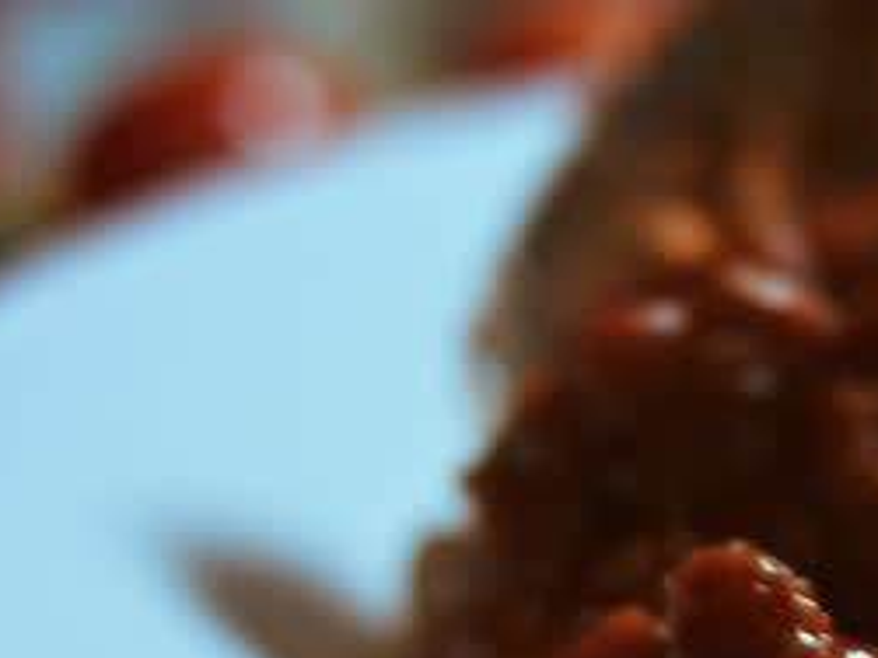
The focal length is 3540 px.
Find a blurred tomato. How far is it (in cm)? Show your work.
Position in the image: (208, 117)
Endpoints: (68, 173), (341, 75)
Size in the image = √((341 - 68)² + (173 - 75)²) = 290 px
Physical size ≈ 3.5 cm
Distance from the camera = focal length · physical size / size in the image = 3540 · 3.5 / 290 = 42.7 cm
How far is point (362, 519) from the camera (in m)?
0.316
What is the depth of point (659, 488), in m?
0.277
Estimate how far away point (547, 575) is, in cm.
27.9
